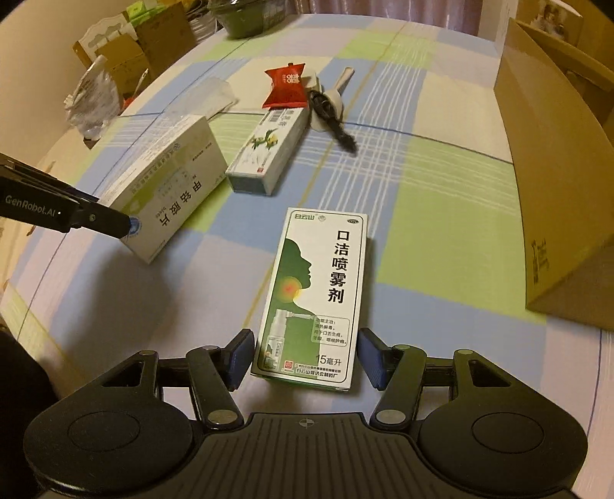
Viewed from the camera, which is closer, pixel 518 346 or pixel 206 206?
pixel 518 346

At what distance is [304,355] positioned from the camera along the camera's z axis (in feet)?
0.495

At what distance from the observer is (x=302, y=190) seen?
24.6 cm

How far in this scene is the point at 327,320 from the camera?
6.24 inches

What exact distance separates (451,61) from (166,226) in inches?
18.93

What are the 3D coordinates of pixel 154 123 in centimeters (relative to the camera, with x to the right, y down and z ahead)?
(-22.4, -21.4, 35.0)

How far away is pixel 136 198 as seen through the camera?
0.619 feet

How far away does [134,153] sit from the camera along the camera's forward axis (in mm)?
323

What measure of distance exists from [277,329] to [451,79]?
1.347 ft

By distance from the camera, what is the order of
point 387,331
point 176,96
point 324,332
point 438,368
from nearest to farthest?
point 438,368 → point 324,332 → point 387,331 → point 176,96

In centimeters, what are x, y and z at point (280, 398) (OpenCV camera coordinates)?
(-1.6, 8.5, 17.1)

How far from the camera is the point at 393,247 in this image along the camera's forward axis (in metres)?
0.210

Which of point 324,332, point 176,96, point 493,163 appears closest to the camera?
point 324,332

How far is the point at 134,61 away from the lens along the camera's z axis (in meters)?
0.787

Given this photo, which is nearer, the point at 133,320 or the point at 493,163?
the point at 133,320

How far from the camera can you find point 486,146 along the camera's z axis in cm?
24.7

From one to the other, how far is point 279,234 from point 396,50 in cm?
39.5

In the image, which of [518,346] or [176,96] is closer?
[518,346]

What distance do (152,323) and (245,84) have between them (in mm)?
348

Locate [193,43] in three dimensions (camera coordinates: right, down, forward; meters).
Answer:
(-0.552, -1.098, 1.026)

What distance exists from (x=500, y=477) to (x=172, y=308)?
0.746ft

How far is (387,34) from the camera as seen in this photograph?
0.398 meters

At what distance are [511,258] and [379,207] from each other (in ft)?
0.397
